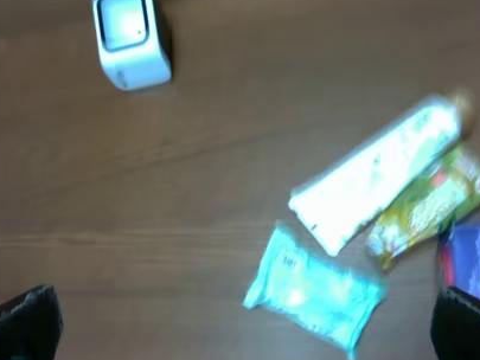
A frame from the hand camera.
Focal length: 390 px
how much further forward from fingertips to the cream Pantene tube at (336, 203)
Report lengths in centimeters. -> Roughly 28.8 cm.
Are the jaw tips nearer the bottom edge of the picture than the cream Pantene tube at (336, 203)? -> Yes.
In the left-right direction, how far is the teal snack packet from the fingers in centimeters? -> It comes to 8.3 cm right.
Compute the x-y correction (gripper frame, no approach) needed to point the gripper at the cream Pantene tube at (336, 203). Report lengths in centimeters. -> You'd move 9.7 cm right and 13.7 cm down.
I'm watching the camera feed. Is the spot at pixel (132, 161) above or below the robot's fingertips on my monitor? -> The spot at pixel (132, 161) appears above the robot's fingertips in the photo.
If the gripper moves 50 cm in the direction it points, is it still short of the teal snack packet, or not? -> No.
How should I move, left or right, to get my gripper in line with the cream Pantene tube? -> Right, as far as I can tell.
